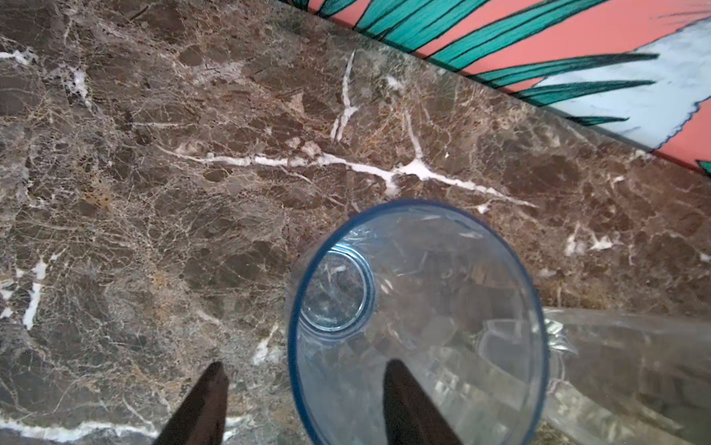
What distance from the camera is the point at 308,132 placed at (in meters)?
0.25

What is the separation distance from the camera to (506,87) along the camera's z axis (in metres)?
0.31

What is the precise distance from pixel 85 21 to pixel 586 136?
0.41m

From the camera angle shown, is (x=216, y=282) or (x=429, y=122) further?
(x=429, y=122)

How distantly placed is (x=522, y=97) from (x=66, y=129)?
1.214 feet

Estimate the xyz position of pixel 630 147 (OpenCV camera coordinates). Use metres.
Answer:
(0.231, -0.063, 0.326)

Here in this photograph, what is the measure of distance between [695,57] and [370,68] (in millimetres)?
208

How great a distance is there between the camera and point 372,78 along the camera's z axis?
265 mm

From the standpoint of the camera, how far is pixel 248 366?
0.23 meters

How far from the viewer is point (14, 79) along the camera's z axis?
7.52 inches

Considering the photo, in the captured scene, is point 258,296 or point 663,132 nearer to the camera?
point 258,296

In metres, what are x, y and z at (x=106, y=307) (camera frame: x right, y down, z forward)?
(-0.162, 0.052, 0.202)

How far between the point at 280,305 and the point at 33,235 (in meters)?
0.17

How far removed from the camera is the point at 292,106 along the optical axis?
9.66 inches

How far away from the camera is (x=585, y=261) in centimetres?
30.4

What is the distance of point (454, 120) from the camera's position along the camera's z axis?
11.10 inches

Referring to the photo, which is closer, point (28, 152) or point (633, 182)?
point (28, 152)

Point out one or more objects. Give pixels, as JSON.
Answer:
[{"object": "clear tumbler", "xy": [663, 389]}, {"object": "blue-tinted tumbler", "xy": [430, 285]}]
